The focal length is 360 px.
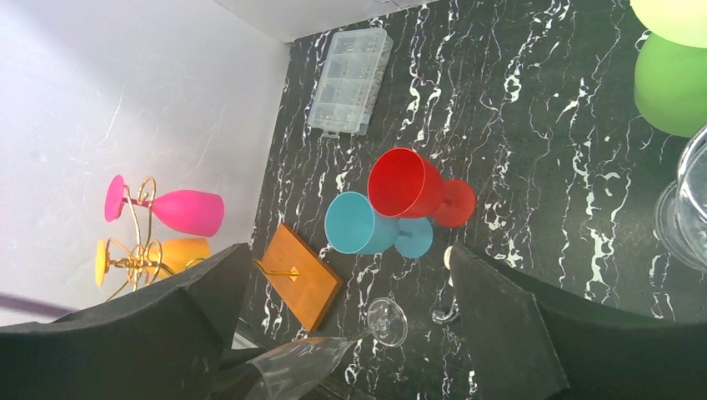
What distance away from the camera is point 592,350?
2.39 inches

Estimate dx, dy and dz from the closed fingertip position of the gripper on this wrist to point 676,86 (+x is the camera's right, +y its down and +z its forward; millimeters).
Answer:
(202, -92, 73)

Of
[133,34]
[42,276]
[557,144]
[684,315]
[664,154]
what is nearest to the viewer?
[684,315]

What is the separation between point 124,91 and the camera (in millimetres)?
703

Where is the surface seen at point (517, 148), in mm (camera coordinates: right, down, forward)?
(233, -78, 514)

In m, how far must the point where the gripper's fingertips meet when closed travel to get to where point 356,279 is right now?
0.52

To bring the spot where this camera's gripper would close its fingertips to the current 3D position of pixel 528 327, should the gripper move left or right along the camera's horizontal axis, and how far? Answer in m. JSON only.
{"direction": "right", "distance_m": 0.042}

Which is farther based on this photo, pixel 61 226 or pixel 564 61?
pixel 61 226

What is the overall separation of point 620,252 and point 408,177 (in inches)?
10.43

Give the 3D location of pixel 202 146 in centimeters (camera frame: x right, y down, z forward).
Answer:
(-35.2, -13.3, 83.3)

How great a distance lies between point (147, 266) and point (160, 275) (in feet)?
0.09

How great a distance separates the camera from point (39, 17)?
0.60 meters

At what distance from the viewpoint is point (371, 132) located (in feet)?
2.27

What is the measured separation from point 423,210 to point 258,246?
528mm

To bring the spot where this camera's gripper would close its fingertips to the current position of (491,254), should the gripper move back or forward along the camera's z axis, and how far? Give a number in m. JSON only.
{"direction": "forward", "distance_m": 0.363}

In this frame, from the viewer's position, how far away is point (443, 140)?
592 mm

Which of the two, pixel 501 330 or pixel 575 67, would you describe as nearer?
pixel 501 330

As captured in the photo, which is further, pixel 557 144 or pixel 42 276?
pixel 42 276

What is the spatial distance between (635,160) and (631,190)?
0.04 metres

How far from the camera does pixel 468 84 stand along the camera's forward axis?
580mm

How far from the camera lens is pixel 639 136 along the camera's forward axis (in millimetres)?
426

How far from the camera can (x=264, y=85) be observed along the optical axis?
93.5 centimetres

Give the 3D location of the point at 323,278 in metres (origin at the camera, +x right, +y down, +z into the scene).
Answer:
(-0.057, 0.141, 0.679)

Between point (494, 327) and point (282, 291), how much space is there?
0.69m

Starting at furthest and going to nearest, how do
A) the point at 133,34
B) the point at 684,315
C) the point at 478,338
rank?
the point at 133,34 → the point at 684,315 → the point at 478,338

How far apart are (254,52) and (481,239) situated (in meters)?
0.72

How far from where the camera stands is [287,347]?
0.38 m
